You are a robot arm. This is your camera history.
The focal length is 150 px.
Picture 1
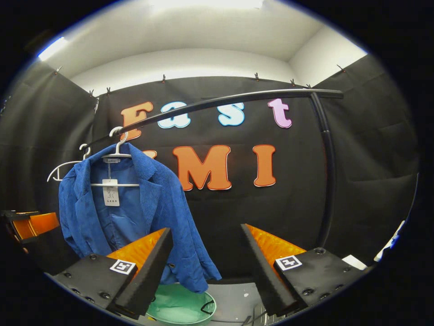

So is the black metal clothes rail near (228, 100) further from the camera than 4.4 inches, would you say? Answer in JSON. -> {"result": true}
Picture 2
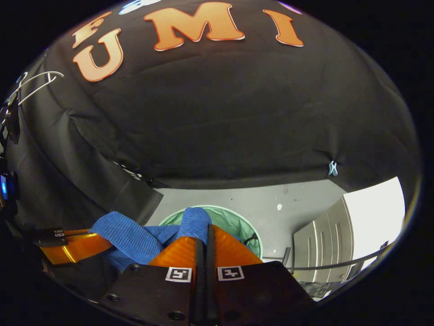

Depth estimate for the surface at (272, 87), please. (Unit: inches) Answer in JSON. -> {"result_in": 21.9}
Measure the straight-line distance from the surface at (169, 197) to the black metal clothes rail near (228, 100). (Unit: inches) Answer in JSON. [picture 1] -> {"result_in": 13.8}
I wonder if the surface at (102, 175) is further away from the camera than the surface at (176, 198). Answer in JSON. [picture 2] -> {"result": false}
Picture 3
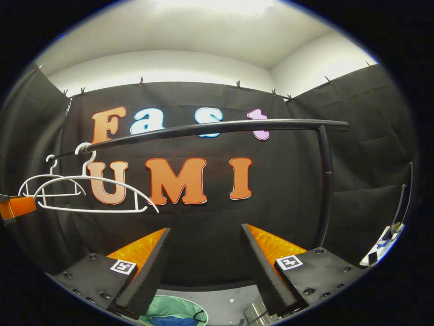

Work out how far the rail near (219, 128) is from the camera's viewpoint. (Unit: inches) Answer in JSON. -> {"result_in": 7.8}
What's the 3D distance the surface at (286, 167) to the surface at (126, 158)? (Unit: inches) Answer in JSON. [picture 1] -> {"result_in": 38.6}
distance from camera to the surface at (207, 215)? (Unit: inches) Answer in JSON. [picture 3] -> {"result_in": 34.6}
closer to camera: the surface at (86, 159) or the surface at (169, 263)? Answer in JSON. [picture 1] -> {"result": "surface at (86, 159)"}
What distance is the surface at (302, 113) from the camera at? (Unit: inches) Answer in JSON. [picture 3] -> {"result_in": 49.3}
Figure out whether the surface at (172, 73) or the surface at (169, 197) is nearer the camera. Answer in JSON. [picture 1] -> {"result": "surface at (169, 197)"}
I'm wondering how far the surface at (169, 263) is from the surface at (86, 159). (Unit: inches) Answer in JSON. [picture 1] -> {"result_in": 19.5}
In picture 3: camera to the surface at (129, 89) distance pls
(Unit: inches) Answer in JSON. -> {"result_in": 34.6}
